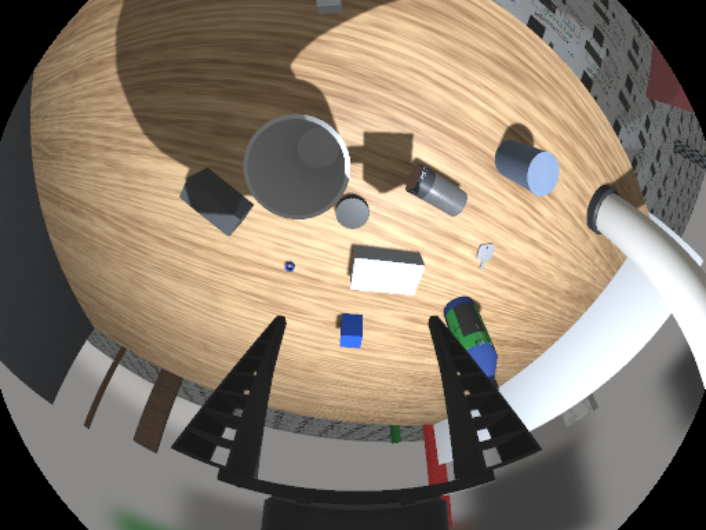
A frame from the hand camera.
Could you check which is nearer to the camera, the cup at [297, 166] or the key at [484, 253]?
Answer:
the cup
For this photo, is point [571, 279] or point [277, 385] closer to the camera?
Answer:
point [571, 279]
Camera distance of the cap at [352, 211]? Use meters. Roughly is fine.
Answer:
0.25 meters
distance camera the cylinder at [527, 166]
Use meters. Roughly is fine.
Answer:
0.16 meters
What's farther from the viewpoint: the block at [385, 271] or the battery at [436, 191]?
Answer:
the block
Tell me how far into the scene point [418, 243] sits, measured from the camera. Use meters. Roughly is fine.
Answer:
0.29 meters
